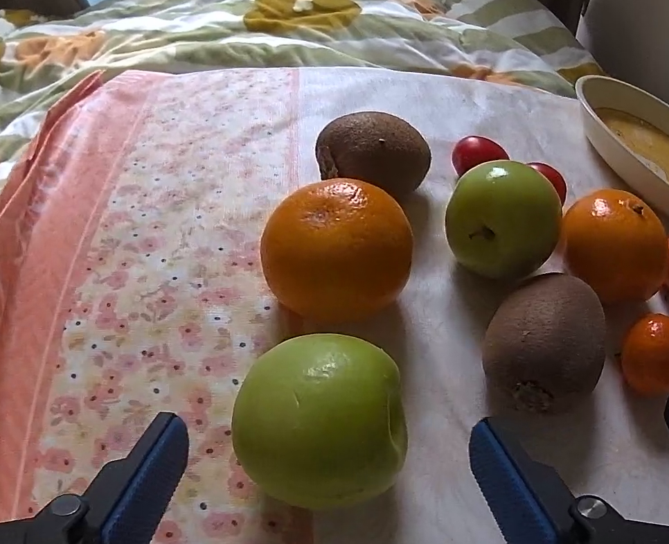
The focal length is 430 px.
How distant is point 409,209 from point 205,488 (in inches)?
6.40

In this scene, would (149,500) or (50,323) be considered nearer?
(149,500)

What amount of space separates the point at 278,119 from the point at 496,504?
24.9 centimetres

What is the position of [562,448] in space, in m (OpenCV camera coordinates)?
(0.091, 0.068, 0.141)

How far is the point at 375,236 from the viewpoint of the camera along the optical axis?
5.77 inches

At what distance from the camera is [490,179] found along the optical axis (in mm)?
167

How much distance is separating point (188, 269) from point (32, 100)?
2.635 ft

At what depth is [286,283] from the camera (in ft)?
0.492

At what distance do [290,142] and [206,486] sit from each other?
19.6cm

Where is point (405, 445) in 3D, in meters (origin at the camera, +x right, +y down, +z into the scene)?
(0.021, 0.052, 0.118)

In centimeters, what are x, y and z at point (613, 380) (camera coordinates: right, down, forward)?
(12.9, 4.7, 16.1)

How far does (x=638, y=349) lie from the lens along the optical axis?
0.148 m

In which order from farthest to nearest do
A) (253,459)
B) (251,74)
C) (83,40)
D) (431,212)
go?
(83,40)
(251,74)
(431,212)
(253,459)

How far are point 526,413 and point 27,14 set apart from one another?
5.153ft

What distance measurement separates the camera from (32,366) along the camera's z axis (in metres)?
0.148

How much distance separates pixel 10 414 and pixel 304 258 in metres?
0.141

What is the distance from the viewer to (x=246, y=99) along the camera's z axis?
0.282m

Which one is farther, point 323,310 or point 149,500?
point 323,310

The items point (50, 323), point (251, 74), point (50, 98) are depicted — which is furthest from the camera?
point (50, 98)

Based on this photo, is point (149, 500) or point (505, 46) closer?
point (149, 500)

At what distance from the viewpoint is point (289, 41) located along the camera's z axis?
73.2 centimetres

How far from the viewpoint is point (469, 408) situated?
0.498 feet

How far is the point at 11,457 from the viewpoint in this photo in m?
0.121
